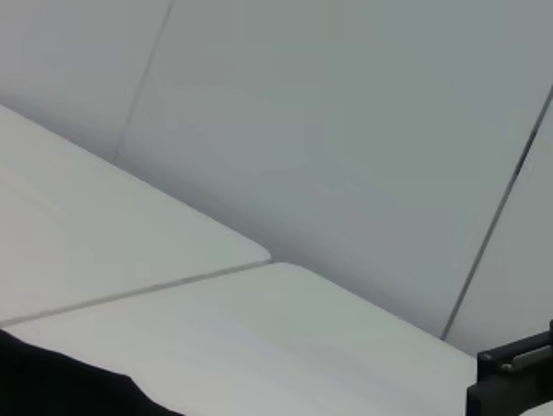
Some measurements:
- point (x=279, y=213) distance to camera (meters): 1.030
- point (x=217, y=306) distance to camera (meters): 0.805
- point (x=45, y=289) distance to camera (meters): 0.708
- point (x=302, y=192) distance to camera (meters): 1.018
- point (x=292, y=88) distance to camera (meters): 1.015
